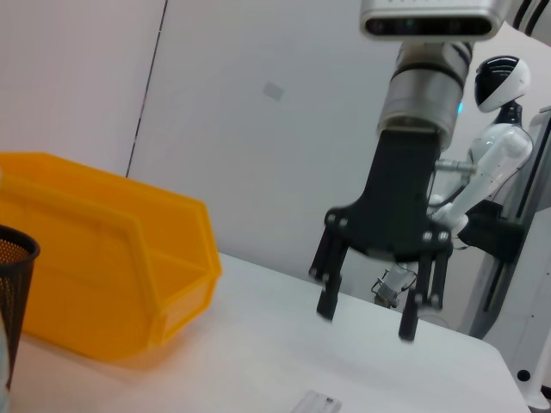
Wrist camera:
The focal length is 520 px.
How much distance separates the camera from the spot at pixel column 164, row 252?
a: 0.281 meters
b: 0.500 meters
b
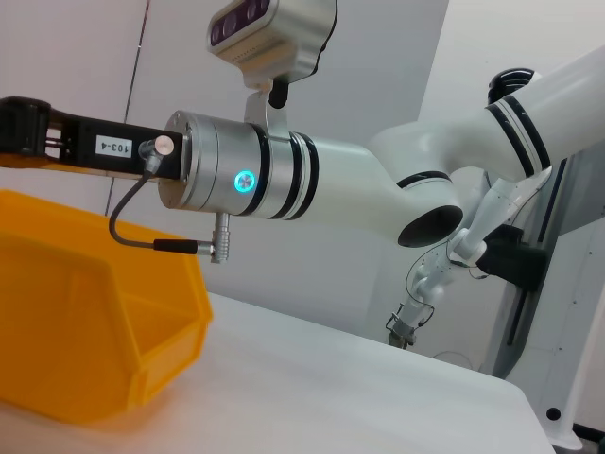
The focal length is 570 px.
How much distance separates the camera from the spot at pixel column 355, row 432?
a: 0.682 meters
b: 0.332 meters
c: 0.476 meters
c
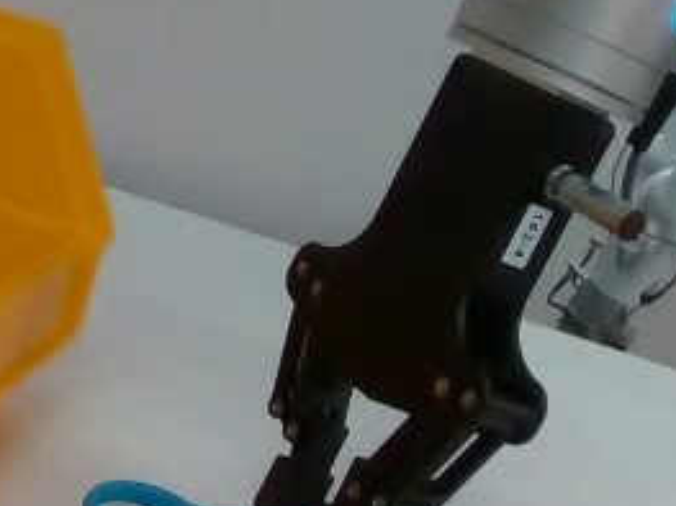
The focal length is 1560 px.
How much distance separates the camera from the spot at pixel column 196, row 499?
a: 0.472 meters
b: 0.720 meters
a
